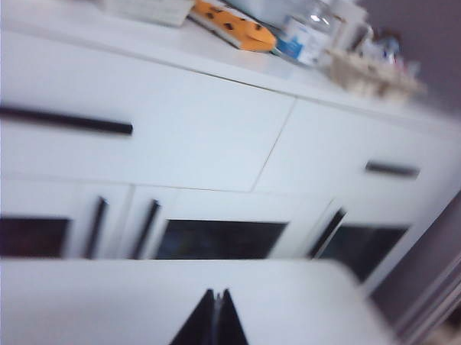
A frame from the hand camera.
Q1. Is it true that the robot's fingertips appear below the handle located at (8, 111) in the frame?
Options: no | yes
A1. yes

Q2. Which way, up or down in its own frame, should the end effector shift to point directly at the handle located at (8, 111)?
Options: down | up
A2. down

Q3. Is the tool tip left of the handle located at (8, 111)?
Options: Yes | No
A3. No

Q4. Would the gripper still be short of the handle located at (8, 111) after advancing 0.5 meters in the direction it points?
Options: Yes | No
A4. No

